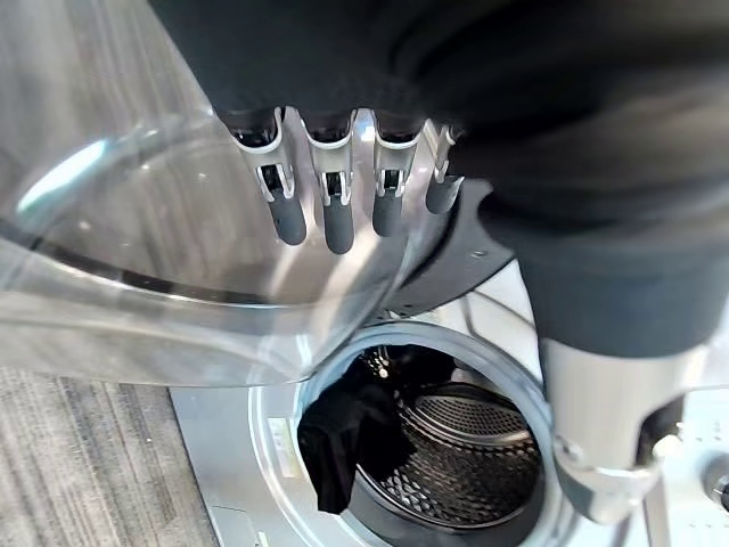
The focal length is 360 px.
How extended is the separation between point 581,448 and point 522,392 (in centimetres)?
31.8

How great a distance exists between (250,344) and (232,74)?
9.41 inches

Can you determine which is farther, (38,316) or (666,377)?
(38,316)

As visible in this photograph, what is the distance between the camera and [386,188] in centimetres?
14.0

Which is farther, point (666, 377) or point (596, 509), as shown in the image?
point (596, 509)

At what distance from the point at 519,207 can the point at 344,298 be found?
0.739ft

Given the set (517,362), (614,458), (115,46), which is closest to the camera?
(614,458)

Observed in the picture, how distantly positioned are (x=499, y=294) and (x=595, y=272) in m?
0.330

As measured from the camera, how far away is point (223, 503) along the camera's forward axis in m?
0.591

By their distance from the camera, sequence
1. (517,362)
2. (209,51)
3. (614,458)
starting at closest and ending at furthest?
(209,51), (614,458), (517,362)

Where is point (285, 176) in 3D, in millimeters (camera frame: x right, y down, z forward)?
(-32, -44, 131)

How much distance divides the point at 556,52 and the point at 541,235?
28 mm

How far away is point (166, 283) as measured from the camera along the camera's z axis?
186 millimetres

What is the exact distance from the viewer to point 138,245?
0.608 feet

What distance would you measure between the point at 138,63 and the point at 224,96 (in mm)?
139

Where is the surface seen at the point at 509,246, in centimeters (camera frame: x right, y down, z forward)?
(2.8, -1.0, 7.1)

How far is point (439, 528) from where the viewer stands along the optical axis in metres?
0.520

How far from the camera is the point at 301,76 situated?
66mm

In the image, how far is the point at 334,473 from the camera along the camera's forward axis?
0.505m

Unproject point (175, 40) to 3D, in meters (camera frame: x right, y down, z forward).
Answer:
(-0.032, -0.041, 0.058)

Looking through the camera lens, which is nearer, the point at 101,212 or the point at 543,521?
the point at 101,212

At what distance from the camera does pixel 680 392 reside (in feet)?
0.252

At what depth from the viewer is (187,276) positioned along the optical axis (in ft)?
0.624
